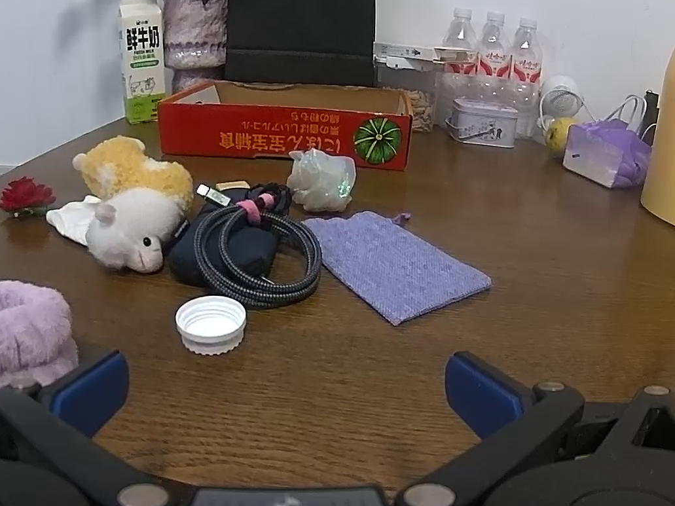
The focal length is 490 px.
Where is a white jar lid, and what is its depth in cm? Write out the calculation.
Location: (209, 324)
Edges: (176, 325), (245, 325)
Apparent size = 245 - 176 = 69 px
Real size ≈ 4.0 cm
Depth = focal length * real size / apparent size = 490 * 4.0 / 69 = 28.4 cm
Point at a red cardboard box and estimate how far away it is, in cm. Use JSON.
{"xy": [216, 117], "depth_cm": 60.5}
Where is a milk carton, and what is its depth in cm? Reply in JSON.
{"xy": [140, 11], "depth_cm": 76.4}
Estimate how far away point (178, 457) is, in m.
0.206
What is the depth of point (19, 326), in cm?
20.8
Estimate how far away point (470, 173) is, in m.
0.602
